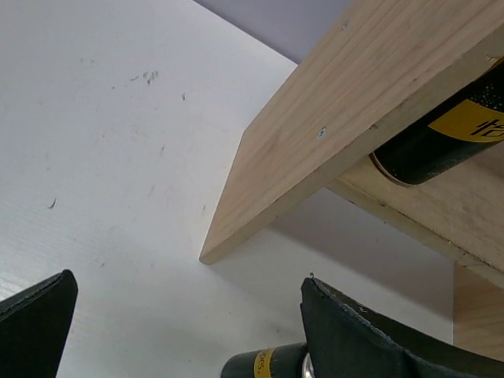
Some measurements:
Q1. The black can seen at (487, 112), relative to the gripper: left side or right side?
A1. right

Q2. How far to go forward till I'm level with the black can seen at (487, 112)?
A2. 103 millimetres

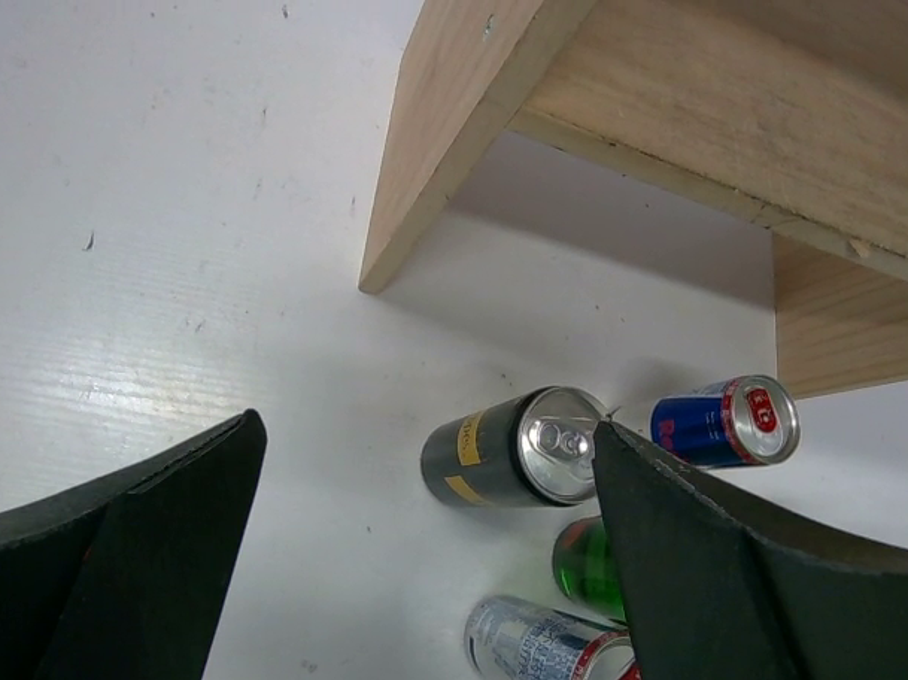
Q3. The blue-and-silver can seen at (741, 421), relative to the gripper: left side or right side?
A3. right

Q4. How far to go forward till I'm level with the blue-and-silver can seen at (741, 421)?
A4. 102 millimetres

